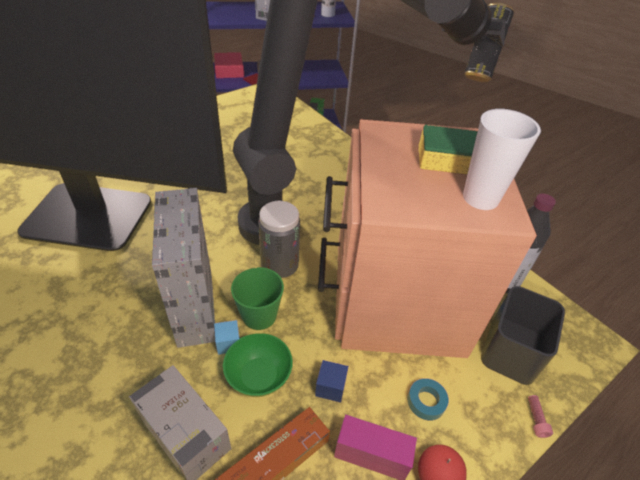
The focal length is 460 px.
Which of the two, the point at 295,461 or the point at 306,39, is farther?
the point at 306,39

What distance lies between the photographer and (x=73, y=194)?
92.1 cm

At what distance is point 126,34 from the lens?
26.00 inches

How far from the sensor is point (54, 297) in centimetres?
81.0

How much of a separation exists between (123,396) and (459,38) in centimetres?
79.9

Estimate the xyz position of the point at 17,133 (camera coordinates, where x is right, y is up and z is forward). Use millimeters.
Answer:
(-538, 190, 817)

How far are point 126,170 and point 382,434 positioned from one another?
62.7 cm

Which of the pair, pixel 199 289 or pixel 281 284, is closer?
pixel 199 289

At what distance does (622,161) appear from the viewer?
2.45m

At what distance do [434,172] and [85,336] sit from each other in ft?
2.02

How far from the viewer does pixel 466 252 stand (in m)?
0.59

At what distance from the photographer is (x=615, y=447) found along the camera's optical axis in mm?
1372

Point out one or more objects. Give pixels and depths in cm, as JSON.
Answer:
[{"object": "can", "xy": [488, 47], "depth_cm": 87.0}, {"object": "block", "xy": [376, 447], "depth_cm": 60.3}]

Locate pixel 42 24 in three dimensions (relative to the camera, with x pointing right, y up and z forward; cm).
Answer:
(-40.3, 31.3, 66.7)

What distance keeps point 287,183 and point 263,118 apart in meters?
0.13

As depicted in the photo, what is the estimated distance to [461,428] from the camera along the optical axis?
2.251 feet

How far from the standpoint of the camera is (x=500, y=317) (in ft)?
2.40

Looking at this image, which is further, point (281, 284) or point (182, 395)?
point (281, 284)
